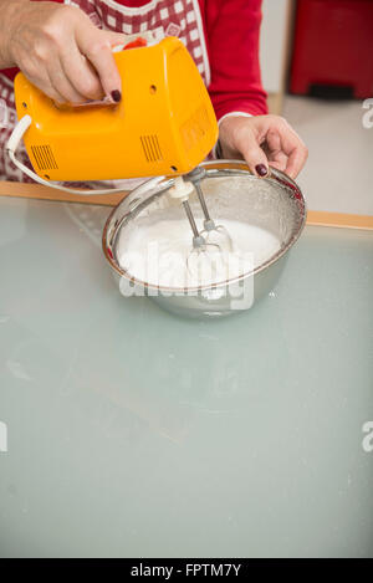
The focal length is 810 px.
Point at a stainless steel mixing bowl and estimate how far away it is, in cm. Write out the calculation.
Position in the image: (221, 203)
Edge pixels: (110, 262), (303, 208)
Size in pixels = √((303 - 110)² + (262 - 208)²) = 200 px
True size ≈ 21.6 cm
Depth = focal length · true size / size in pixels = 810 · 21.6 / 200 = 87.5 cm
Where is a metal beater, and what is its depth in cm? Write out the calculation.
Position in the image: (209, 225)
Edge pixels: (187, 174), (215, 269)
Size in pixels = √((215 - 187)² + (269 - 174)²) = 99 px
True size ≈ 10.2 cm
Depth = focal length · true size / size in pixels = 810 · 10.2 / 99 = 83.5 cm
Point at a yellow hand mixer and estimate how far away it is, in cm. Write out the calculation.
Position in the image: (128, 132)
Edge pixels: (19, 124), (215, 137)
Size in pixels = √((215 - 19)² + (137 - 124)²) = 196 px
True size ≈ 18.4 cm
Depth = focal length · true size / size in pixels = 810 · 18.4 / 196 = 76.0 cm
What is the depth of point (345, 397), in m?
0.763
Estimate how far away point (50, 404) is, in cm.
78.1
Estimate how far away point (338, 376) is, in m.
0.780
